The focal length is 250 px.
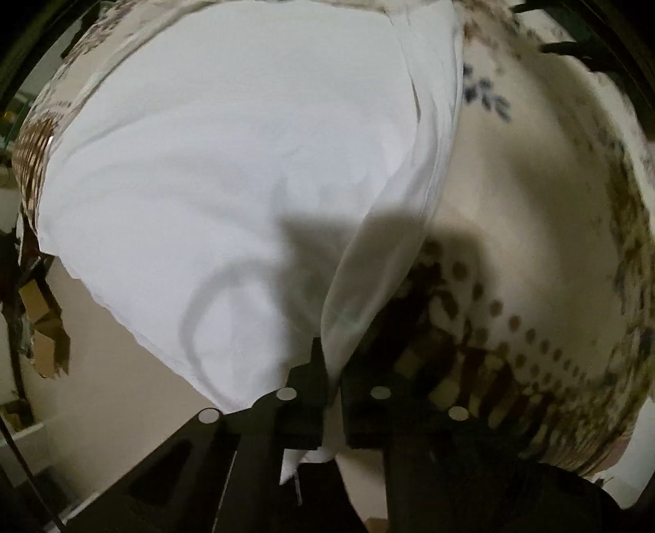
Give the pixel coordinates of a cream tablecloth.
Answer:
[532, 197]

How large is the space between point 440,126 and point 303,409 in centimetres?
14.9

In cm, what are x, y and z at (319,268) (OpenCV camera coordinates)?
(-0.7, -0.5, 12.1)

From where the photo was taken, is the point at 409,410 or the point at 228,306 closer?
the point at 409,410

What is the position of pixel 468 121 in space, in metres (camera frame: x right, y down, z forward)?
(0.086, -0.099, 0.119)

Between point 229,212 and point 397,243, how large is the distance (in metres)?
0.087

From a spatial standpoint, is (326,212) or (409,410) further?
(326,212)

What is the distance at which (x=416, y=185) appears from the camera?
110 millimetres

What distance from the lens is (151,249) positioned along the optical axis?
12.6 cm

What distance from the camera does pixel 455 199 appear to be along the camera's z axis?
12.1cm

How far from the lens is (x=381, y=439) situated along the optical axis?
0.209 feet

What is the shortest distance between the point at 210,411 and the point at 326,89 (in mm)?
168

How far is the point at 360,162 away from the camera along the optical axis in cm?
11.9

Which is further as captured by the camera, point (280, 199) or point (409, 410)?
point (280, 199)

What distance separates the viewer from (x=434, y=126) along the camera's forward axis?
0.110 m

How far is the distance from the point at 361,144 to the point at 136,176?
0.492 ft

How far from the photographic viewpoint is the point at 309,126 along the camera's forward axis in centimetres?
12.0

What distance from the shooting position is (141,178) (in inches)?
4.81

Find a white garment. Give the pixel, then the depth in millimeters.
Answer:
[225, 185], 122 millimeters
